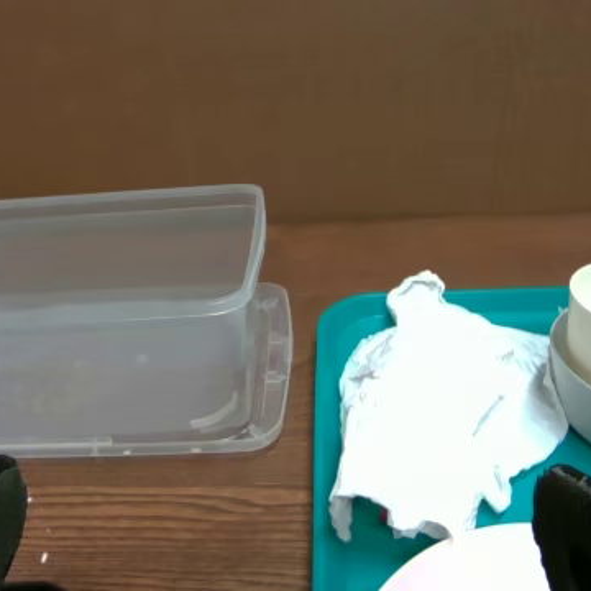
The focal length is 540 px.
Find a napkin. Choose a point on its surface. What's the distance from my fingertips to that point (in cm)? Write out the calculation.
Where the fingertips would meet: at (277, 486), depth ~ 9.5 cm
Napkin: at (453, 417), depth ~ 30.3 cm
Forward = object depth - fingertip depth = 30.3 - 9.5 = 20.8 cm
Right of the fingertips ~ 9.8 cm
Down from the fingertips ~ 3.5 cm
Distance = sqrt(forward**2 + right**2 + down**2) = sqrt(20.8**2 + 9.8**2 + 3.5**2) = 23.3 cm
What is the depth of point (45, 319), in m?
0.279
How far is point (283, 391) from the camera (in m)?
0.360
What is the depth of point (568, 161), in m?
0.560
